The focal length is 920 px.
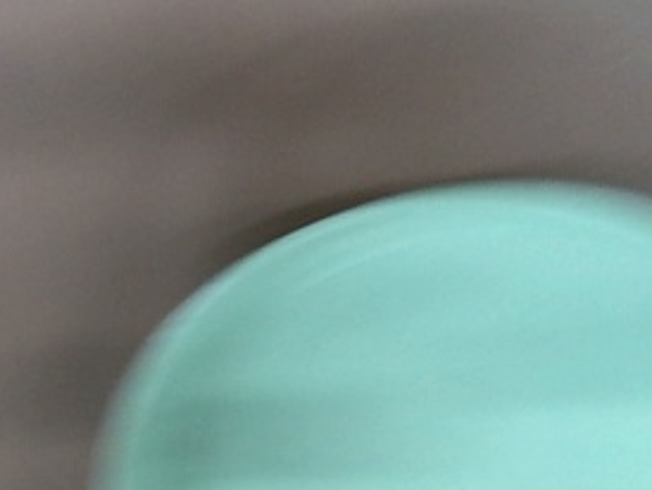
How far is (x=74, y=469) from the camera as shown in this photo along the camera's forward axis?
27.8 cm

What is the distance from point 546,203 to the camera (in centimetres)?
22.0

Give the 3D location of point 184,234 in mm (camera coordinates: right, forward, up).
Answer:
(-39, 250, 3)

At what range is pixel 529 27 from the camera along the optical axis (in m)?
0.225

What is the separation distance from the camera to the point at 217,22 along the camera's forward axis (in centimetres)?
23.1

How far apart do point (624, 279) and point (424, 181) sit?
0.054 meters

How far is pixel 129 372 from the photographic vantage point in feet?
0.869

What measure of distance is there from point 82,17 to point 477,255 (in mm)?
117

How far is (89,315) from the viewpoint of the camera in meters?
0.261

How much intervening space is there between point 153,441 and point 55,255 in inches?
2.34

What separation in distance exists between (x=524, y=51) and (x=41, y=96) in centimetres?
12.3

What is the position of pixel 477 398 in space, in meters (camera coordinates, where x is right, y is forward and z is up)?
(0.040, 0.252, -0.041)

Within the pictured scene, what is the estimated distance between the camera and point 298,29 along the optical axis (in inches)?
9.06

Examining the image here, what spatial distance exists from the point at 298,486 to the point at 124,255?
0.084 metres

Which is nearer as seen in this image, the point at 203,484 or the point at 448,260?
the point at 448,260

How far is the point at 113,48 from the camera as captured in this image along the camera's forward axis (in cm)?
23.5

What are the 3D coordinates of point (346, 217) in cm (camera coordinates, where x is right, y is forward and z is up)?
(0.4, 21.5, 0.6)

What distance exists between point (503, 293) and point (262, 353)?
0.065 metres

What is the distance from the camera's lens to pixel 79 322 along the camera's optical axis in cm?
26.1

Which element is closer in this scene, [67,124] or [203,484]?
[67,124]

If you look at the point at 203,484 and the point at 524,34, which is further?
the point at 203,484
